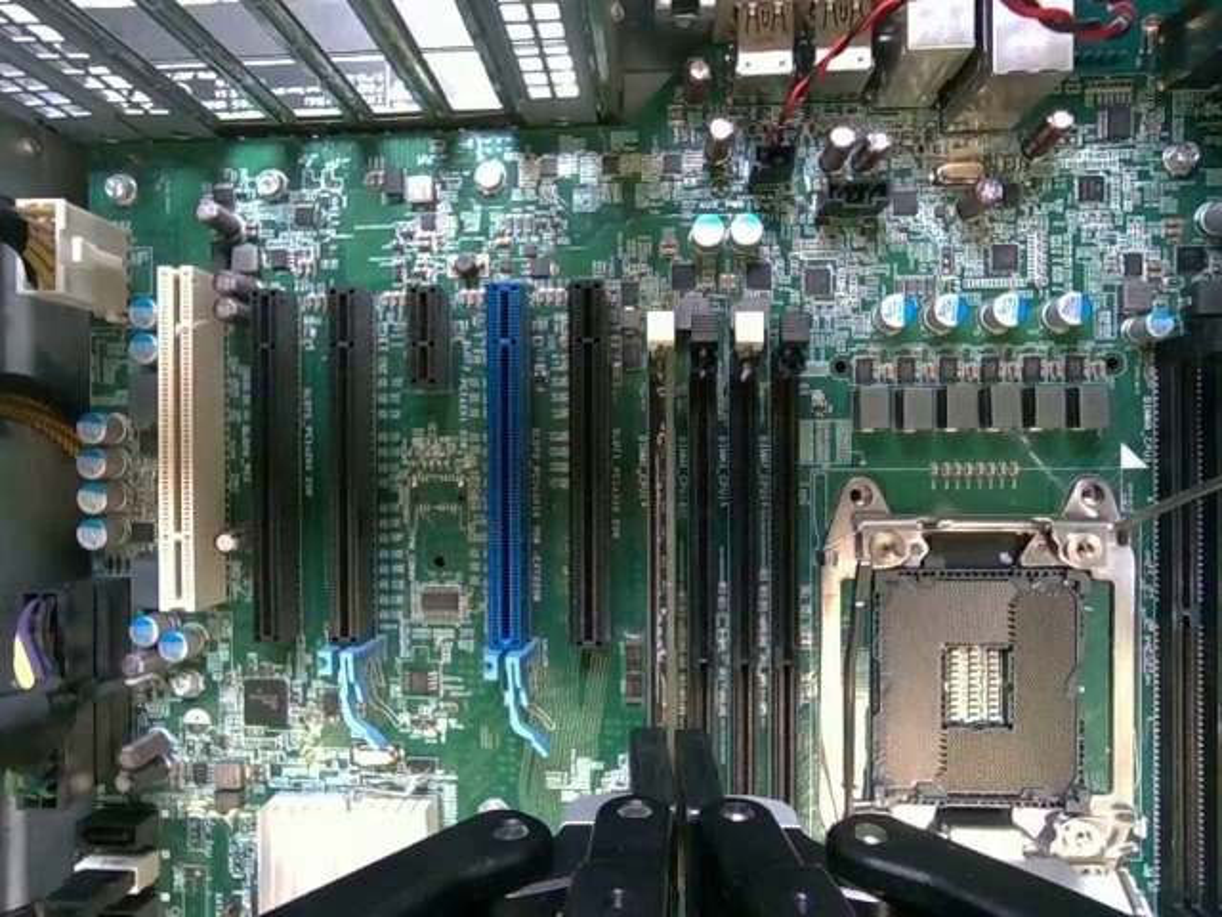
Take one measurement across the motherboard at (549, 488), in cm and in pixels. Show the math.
True size ≈ 27.4 cm
Edges: (83, 491), (1163, 486)
Size in the image = √((1163 − 83)² + (491 − 486)²) = 1080 px
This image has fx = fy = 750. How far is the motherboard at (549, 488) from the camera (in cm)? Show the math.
Distance = focal length × true size / size in the image = 750 × 27.4 / 1080 = 19.0 cm
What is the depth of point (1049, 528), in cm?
18.2
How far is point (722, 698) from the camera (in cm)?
19.0
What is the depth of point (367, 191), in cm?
19.7
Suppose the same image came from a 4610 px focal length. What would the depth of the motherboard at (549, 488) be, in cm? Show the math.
Distance = focal length × true size / size in the image = 4610 × 27.4 / 1080 = 117.0 cm
